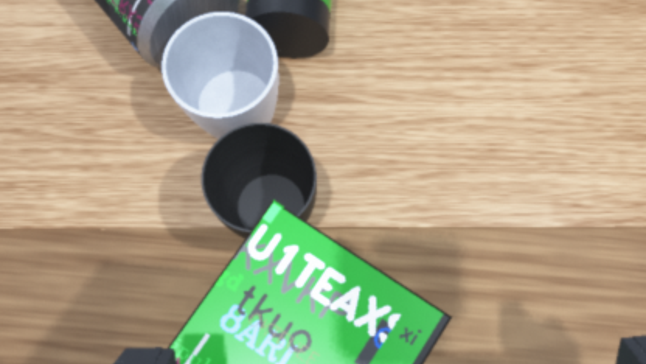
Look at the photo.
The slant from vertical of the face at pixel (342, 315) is 90 deg.
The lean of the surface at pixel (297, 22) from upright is 1 deg.
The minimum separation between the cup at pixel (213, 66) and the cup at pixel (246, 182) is 0.4 inches.
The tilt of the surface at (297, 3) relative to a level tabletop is 17 deg.
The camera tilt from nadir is 18 deg.
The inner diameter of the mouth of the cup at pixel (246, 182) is 2.1 inches.
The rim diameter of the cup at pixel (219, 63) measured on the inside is 2.1 inches.
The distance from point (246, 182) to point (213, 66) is 2.8 inches.
